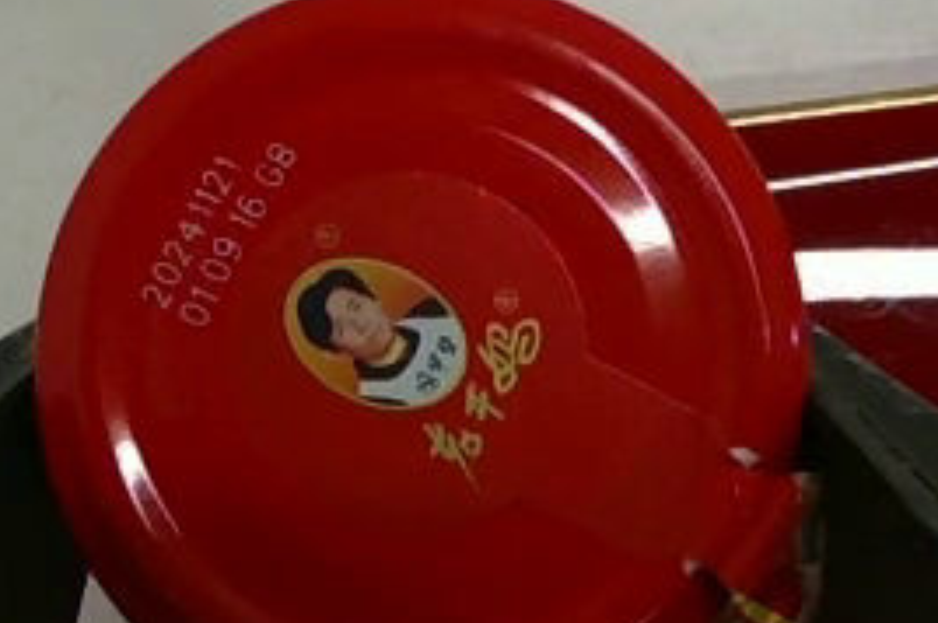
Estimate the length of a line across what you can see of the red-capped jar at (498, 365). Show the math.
Actual size ≈ 6.6 cm
Opposite edges: (36, 365), (803, 365)
Size in the image = 803 - 36 = 767 px
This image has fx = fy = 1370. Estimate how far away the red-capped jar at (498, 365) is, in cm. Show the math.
Depth = focal length × actual size / size in the image = 1370 × 6.6 / 767 = 11.8 cm
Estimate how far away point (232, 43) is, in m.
0.121
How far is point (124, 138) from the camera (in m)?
0.119
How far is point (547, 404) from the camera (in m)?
0.115
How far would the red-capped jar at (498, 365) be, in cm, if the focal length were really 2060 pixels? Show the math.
Depth = focal length × actual size / size in the image = 2060 × 6.6 / 767 = 17.7 cm
